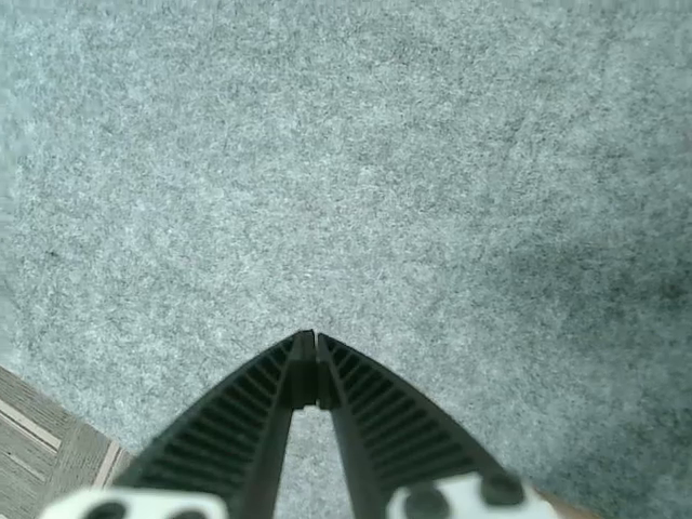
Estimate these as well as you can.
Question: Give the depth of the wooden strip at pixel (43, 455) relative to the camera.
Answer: 109.2 cm

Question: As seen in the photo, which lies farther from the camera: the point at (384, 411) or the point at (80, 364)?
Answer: The point at (80, 364)

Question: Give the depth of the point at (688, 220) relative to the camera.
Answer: 20.9 cm

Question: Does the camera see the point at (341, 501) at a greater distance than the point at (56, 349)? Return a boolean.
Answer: False

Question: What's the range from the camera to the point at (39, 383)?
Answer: 29.0 cm

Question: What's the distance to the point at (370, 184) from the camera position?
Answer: 24.4 cm

